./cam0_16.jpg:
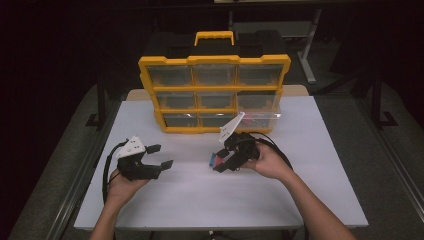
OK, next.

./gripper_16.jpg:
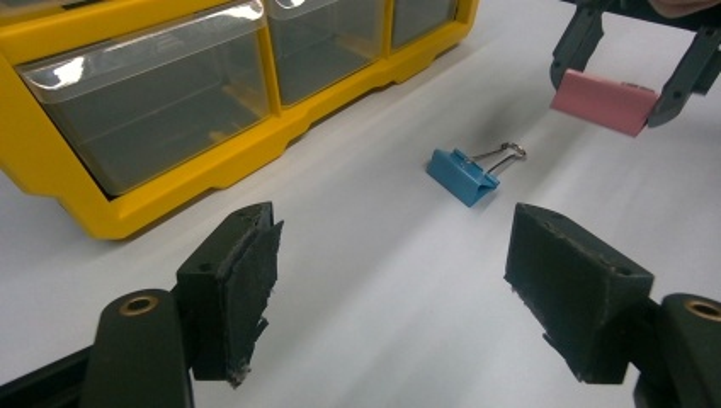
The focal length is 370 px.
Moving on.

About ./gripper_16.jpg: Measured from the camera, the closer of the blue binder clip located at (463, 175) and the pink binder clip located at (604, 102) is the pink binder clip.
